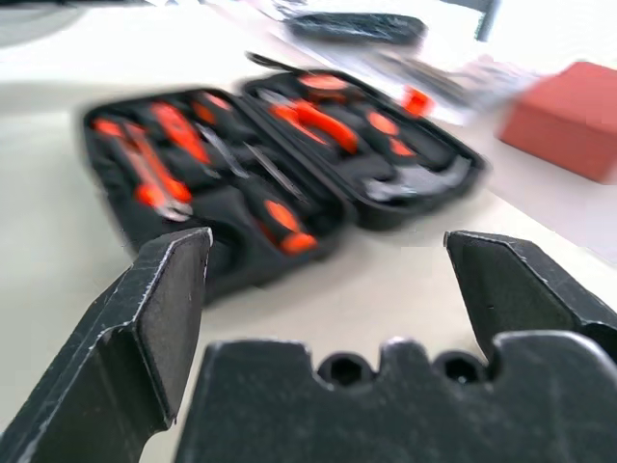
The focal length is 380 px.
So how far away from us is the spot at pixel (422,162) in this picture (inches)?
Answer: Close to 12.7 in.
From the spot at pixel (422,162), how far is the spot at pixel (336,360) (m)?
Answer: Looks like 0.295 m.
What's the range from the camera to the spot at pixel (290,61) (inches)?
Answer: I'd say 21.9 in.
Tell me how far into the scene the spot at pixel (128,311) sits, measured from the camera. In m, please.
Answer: Depth: 0.060 m.
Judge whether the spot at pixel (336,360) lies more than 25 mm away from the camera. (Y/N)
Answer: Y
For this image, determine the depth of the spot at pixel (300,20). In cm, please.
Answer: I'd say 61.9 cm.
